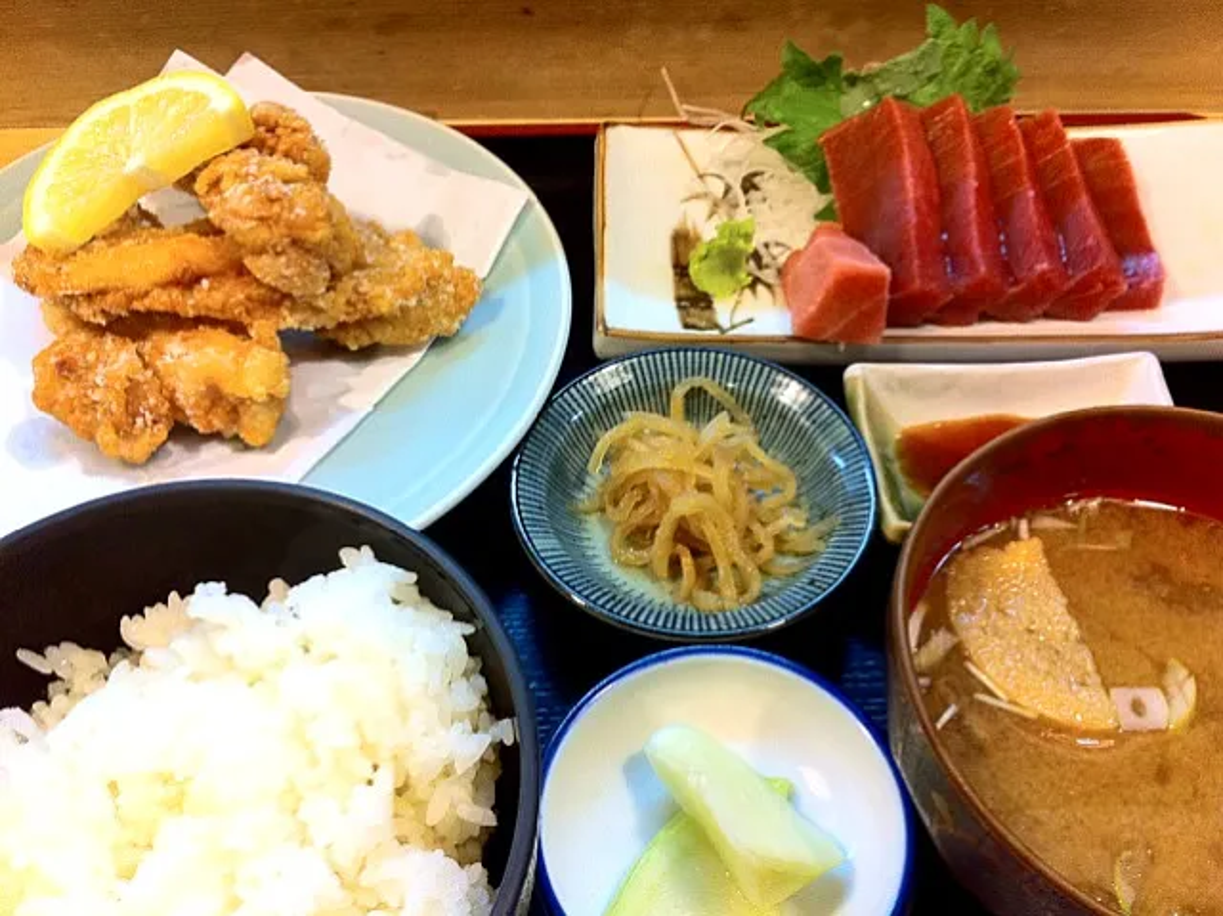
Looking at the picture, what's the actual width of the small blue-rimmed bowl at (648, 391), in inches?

3.6 inches.

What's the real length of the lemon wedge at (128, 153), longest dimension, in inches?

2.4 inches.

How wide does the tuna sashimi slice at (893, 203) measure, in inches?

1.2 inches.

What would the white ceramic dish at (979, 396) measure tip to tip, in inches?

3.3 inches.

